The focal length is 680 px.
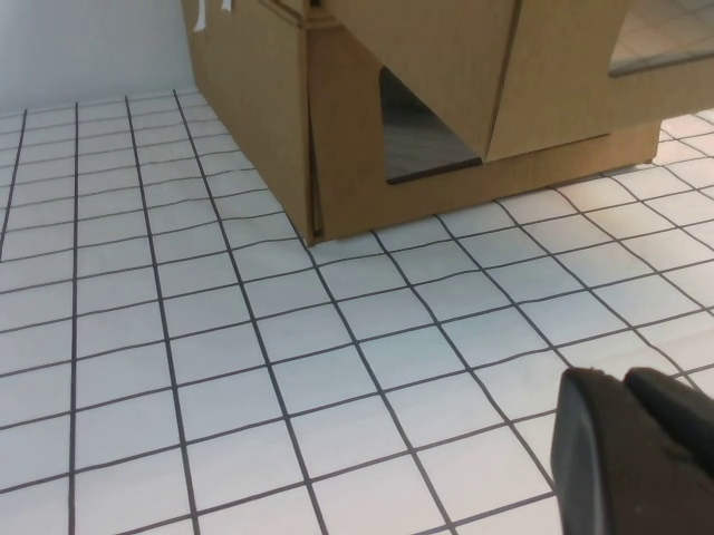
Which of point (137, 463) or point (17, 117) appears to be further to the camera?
point (17, 117)

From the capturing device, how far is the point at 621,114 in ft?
0.878

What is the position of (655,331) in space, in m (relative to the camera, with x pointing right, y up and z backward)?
(0.157, -0.031, -0.362)

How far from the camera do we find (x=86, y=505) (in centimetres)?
28.6

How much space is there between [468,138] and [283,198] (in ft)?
0.791

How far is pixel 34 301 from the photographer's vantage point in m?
0.409

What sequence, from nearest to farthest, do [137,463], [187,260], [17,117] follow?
[137,463]
[187,260]
[17,117]

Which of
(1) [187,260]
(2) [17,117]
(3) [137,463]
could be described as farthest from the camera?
(2) [17,117]

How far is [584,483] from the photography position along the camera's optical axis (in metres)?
0.075

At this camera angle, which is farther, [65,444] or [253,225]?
[253,225]

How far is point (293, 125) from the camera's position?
0.411 meters

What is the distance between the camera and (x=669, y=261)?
41.6cm

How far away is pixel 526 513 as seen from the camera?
27.4cm

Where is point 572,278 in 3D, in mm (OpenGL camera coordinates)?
(127, -2, -405)

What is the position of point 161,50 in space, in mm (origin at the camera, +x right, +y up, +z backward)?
(-199, 225, -689)

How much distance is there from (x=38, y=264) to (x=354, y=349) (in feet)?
0.741

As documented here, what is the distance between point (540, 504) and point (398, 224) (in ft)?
0.762

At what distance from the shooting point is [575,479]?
7.8cm

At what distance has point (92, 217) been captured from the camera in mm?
491

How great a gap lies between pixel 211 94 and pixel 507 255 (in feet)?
1.150

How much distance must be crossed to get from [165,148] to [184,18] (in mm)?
166

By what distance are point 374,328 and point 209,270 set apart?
0.121 meters

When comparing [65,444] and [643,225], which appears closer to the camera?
[65,444]
